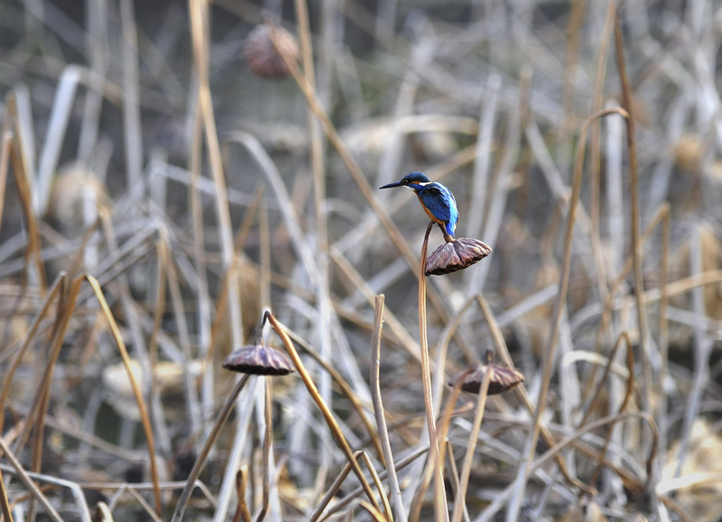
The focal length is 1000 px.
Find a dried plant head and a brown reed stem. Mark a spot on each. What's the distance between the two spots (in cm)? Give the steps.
Dried plant head: at (495, 378), depth ≈ 141.7 cm
Brown reed stem: at (321, 406), depth ≈ 143.6 cm
Offset across the image ≈ 25.2 cm
Depth offset = 143.6 - 141.7 = 1.9 cm
Distance = √(offset across the image² + depth offset²) = √(25.2² + 1.9²) = 25.3 cm
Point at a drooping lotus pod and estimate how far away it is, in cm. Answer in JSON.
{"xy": [456, 256], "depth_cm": 120.8}
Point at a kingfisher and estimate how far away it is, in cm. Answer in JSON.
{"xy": [432, 201], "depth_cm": 127.5}
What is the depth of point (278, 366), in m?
1.34
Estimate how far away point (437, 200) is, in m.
1.27
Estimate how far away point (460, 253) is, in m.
1.21
